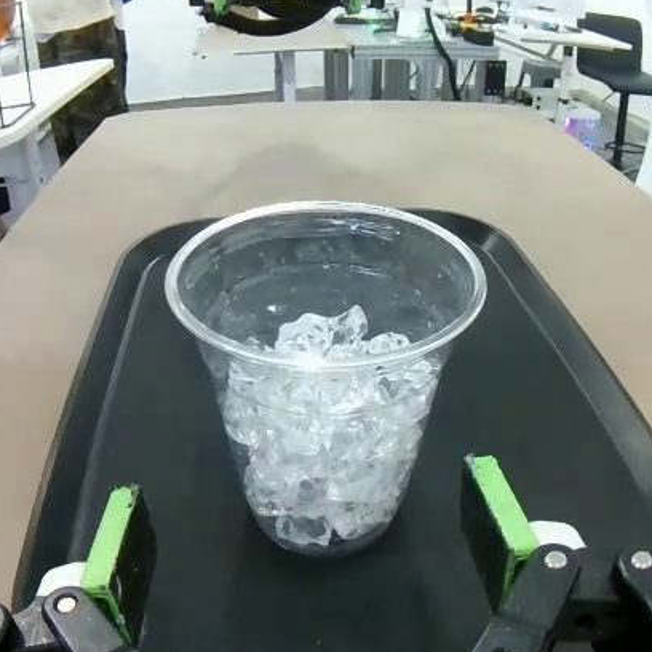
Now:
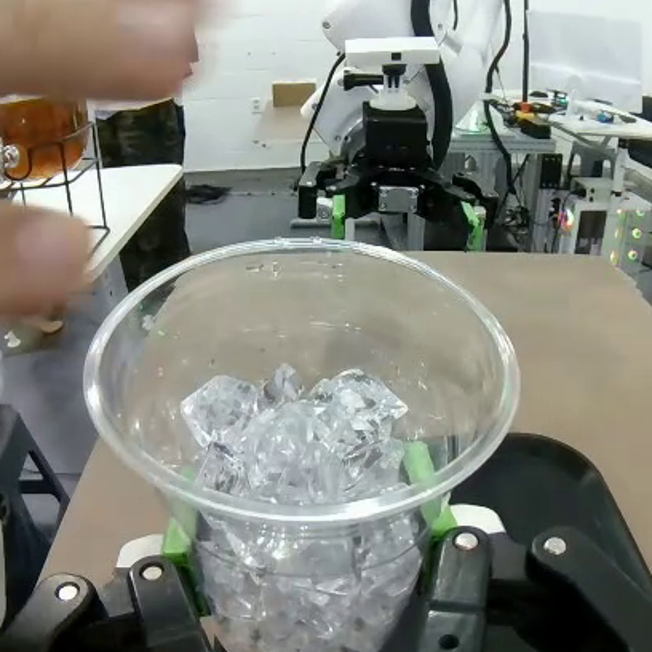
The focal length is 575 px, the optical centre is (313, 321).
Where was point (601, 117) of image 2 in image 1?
[545, 26]
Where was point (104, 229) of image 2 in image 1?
[30, 105]
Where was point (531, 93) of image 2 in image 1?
[476, 8]
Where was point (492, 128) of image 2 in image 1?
[435, 35]
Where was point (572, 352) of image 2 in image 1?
[491, 163]
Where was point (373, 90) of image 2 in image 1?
out of view
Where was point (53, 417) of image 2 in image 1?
hidden
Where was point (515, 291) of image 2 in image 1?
[434, 123]
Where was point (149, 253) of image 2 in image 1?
hidden
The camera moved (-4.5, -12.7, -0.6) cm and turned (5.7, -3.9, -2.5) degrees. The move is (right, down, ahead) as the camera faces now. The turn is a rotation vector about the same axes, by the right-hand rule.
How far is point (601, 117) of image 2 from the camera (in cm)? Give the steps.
In image 1: (545, 26)
Lens distortion: too large to triangulate
Estimated depth ≈ 215.1 cm
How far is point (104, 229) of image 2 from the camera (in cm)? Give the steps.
In image 1: (30, 105)
Lens distortion: too large to triangulate
Estimated depth ≈ 82.1 cm
